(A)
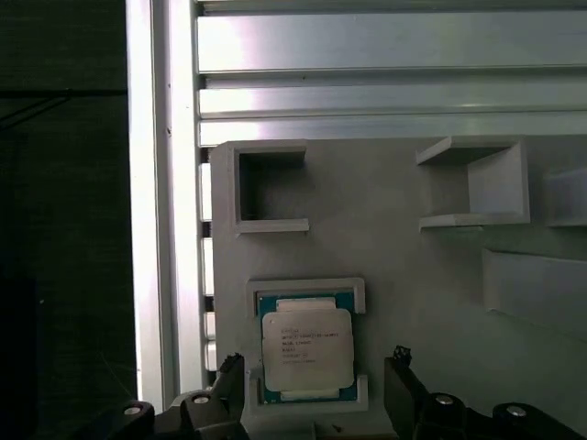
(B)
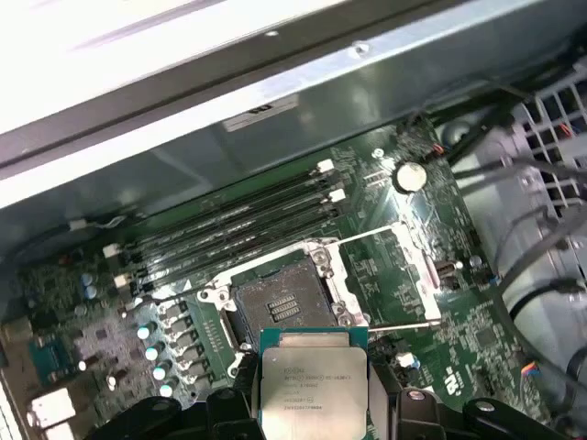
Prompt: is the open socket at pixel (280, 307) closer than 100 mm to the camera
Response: Nope

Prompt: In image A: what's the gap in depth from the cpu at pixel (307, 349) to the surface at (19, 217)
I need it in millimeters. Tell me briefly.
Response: Just about 847 mm.

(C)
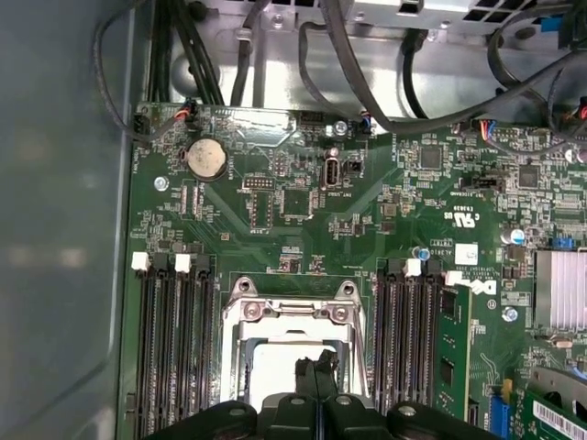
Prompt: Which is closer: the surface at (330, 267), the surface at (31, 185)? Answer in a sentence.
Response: That would be the surface at (31, 185).

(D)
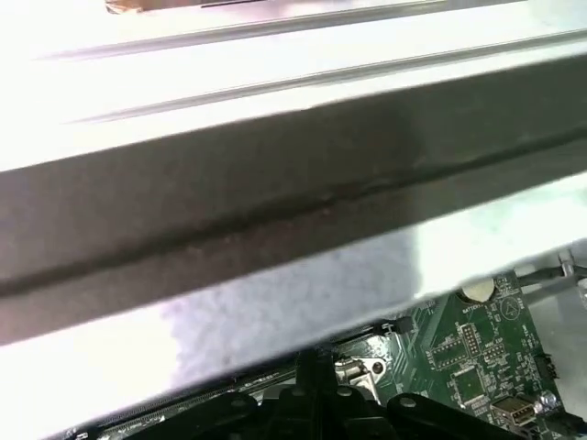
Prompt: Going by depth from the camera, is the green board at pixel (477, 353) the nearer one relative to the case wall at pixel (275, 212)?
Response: Nope

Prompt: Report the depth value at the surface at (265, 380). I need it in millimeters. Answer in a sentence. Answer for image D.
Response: The camera is 169 mm from the surface at (265, 380).

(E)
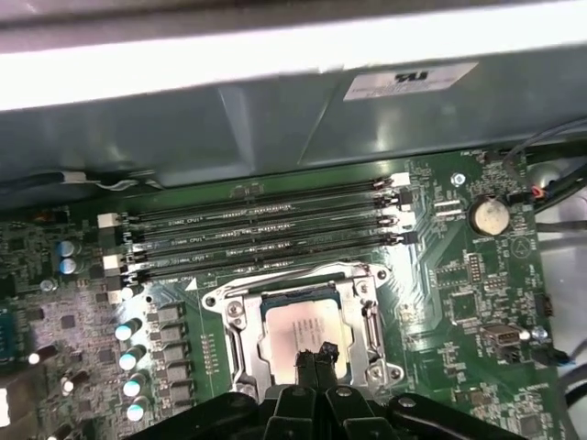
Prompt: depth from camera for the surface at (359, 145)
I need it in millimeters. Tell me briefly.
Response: Around 168 mm.

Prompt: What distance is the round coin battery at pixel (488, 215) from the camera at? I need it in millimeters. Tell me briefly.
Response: Roughly 204 mm.

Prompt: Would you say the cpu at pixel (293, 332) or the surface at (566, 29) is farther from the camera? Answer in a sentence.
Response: The farther one is the cpu at pixel (293, 332).

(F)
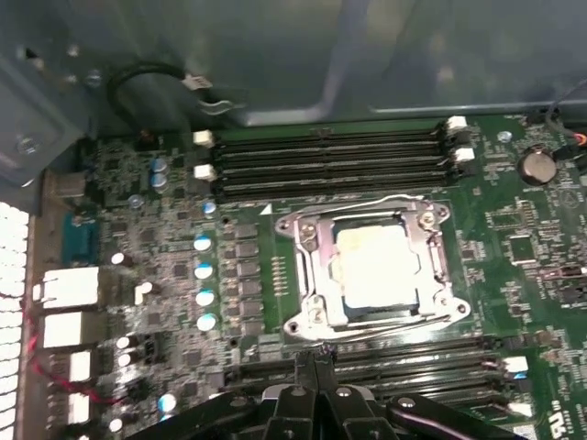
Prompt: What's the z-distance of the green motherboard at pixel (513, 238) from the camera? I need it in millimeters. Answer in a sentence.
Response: It's 218 mm away.

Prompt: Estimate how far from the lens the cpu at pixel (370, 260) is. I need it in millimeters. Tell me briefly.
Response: Somewhere near 200 mm.

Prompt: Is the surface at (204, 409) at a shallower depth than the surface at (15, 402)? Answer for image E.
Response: Yep

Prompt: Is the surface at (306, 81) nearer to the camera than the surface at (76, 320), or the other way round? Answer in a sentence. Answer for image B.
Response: That would be the surface at (306, 81).

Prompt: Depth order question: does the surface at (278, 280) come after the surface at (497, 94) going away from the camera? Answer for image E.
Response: Yep

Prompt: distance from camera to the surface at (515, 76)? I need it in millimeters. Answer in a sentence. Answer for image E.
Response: That's 101 mm.

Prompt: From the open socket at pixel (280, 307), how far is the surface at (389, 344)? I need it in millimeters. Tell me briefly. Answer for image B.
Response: About 77 mm apart.

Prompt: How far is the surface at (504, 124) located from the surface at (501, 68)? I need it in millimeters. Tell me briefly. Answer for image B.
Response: Best guess: 58 mm.

